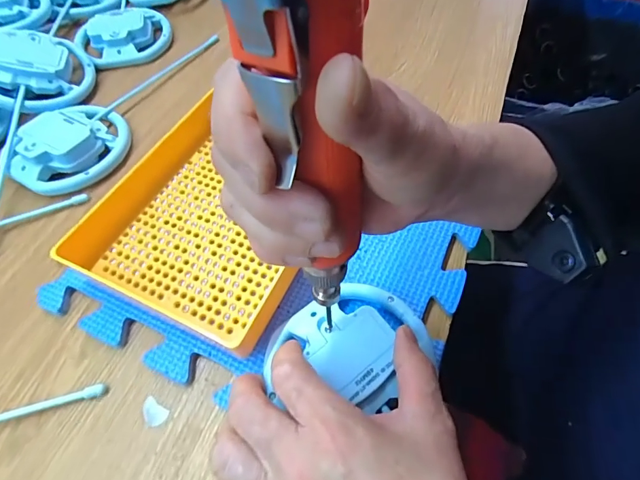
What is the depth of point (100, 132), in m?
0.385
